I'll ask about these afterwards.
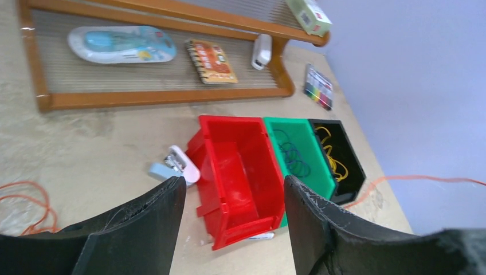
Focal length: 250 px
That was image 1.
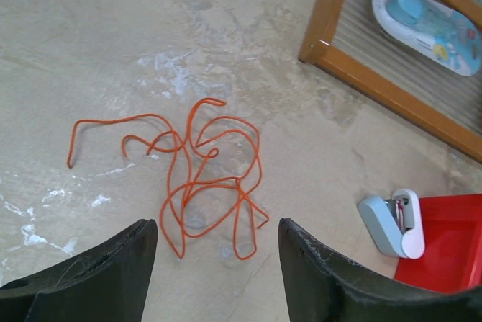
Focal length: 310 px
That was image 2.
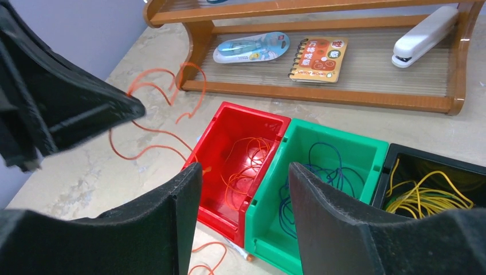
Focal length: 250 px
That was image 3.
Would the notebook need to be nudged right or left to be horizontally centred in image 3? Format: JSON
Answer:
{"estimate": "left"}
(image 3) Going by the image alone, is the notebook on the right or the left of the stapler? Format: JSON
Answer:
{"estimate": "left"}
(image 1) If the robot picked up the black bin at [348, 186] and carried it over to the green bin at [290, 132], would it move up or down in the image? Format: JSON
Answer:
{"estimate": "up"}
